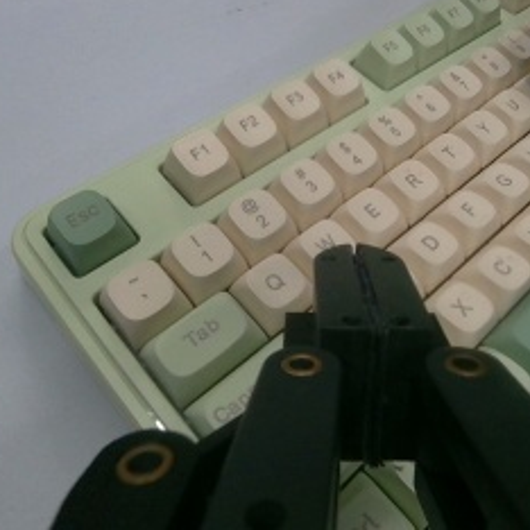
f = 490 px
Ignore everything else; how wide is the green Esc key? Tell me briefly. Best guess: 0.018 metres.
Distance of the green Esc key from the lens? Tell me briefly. Estimated at 0.128 metres.
